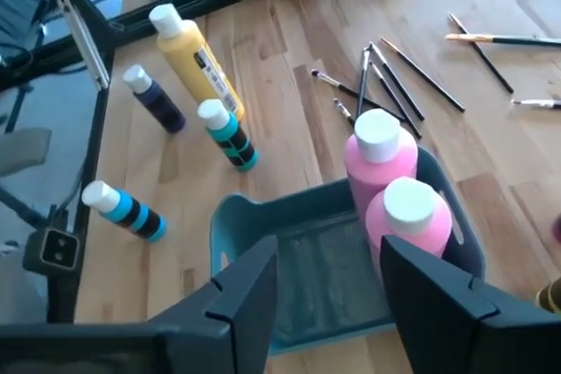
Using top-left origin pixel coordinates, which of the pink bottle at 409,210 or the yellow squeeze bottle at 183,46 has the maximum vertical coordinate?
Options: the pink bottle | the yellow squeeze bottle
the pink bottle
Suppose the cap at 101,198 stays put and the pink bottle at 409,210 is blown away from it. Would the pink bottle at 409,210 drift to the right in the photo?
Options: yes | no
yes
If the camera image were flipped horizontally, on which side of the cap at 101,198 would the pink bottle at 409,210 appear, right or left?
Options: right | left
left
If the camera panned right, would the yellow squeeze bottle at 183,46's distance from the centre of the view grow?
Options: no | yes
yes
